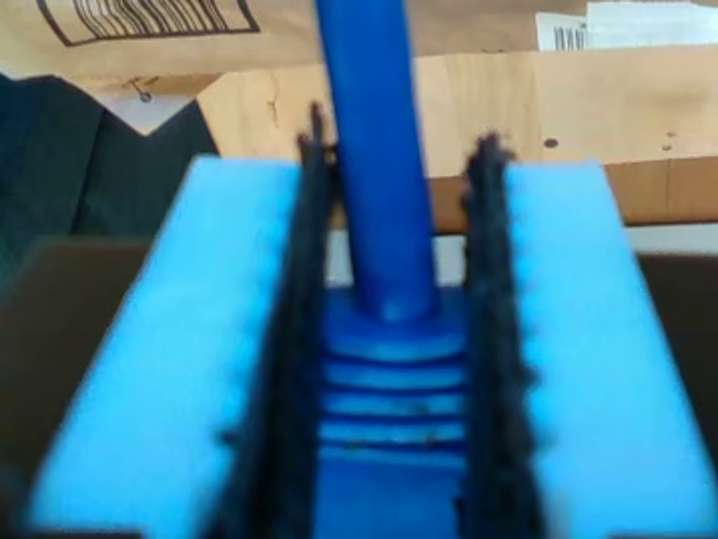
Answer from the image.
Looking at this photo, would you say the surface at (131, 69) is nearer to the camera than the surface at (61, 159)? Answer yes or no.
Yes
Give the depth of the surface at (624, 17) relative to the camera. [millimetres]
436 mm
The surface at (444, 131) or the surface at (89, 5): which one is nearer the camera?
The surface at (89, 5)
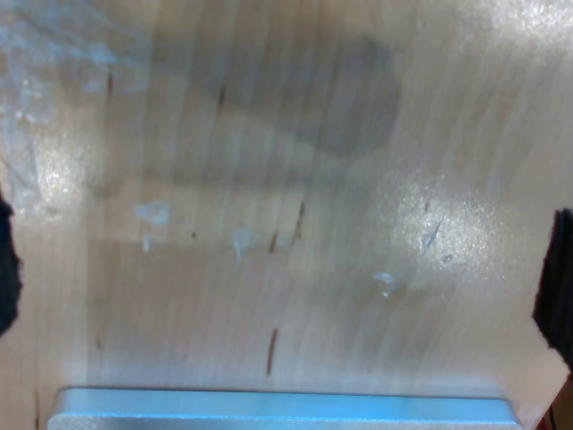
Looking at this photo, would you say the surface at (525, 157) is nearer to the camera than the surface at (469, 334)? Answer yes or no.
Yes
Give the depth of the surface at (442, 23) relative to the camera. [millimetres]
107 mm
The surface at (306, 125) or the surface at (277, 312): which one is nearer the camera?
The surface at (306, 125)
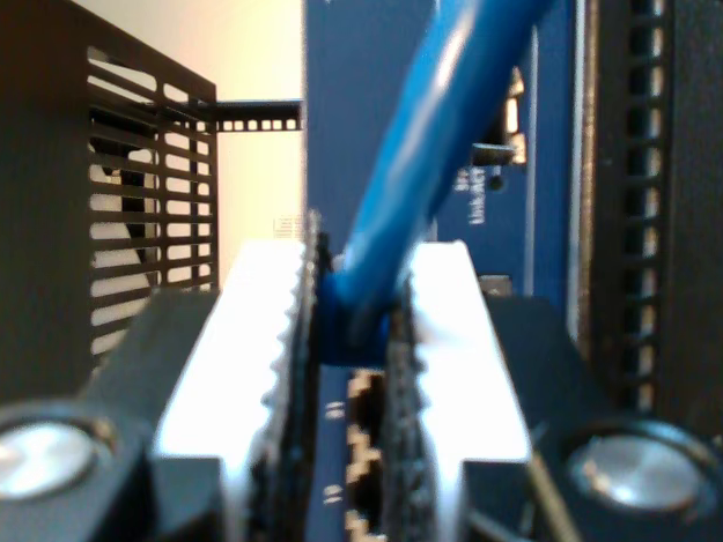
Looking at this photo, would you say the surface at (588, 30) is nearer to the camera than the surface at (5, 265)? Answer yes or no.
Yes
Give the depth of the surface at (21, 158) relative to the camera. [millimetres]
291 mm
The surface at (346, 392) or the surface at (118, 162): which one is nearer the camera?
The surface at (346, 392)
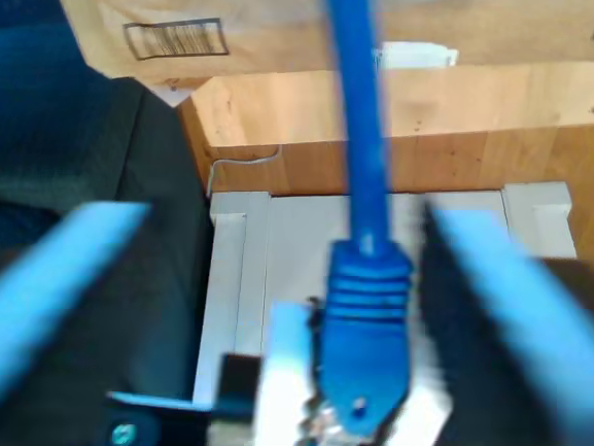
Looking at this photo, would you say the surface at (466, 161) is nearer to the camera than the surface at (13, 95)? Answer yes or no.
No
Give the depth of the surface at (22, 41) relative to the camera. [millimetres]
1240 mm
The surface at (289, 28) or the surface at (320, 162): which one is nearer the camera?
The surface at (289, 28)
